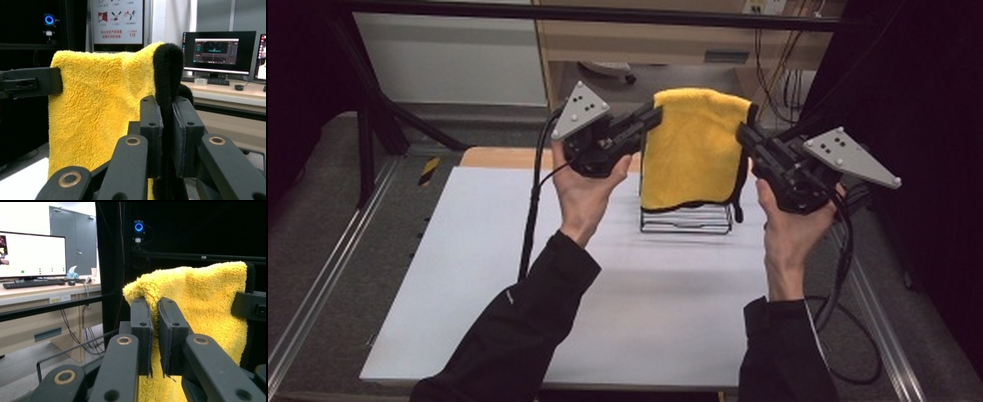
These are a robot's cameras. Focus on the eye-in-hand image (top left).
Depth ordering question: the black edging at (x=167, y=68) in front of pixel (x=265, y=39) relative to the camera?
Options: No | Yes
Yes
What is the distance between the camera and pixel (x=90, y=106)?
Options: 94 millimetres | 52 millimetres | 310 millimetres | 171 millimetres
171 millimetres
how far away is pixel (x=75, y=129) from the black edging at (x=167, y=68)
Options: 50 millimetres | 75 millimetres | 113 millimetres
113 millimetres
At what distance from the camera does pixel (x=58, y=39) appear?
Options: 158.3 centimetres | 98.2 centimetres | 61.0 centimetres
158.3 centimetres
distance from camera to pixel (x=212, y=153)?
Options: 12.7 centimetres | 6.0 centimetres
6.0 centimetres
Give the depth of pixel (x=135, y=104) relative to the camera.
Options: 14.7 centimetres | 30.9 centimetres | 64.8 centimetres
14.7 centimetres
